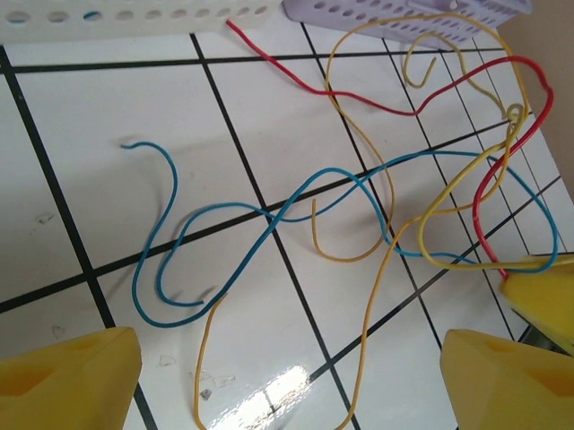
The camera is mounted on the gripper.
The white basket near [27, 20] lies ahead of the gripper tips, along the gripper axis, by 10 centimetres.
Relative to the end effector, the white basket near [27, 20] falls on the left.
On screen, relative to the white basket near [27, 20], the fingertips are lower.
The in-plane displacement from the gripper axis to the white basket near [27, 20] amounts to 11 centimetres left and 8 centimetres up.
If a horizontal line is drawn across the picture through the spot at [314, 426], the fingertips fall above it.
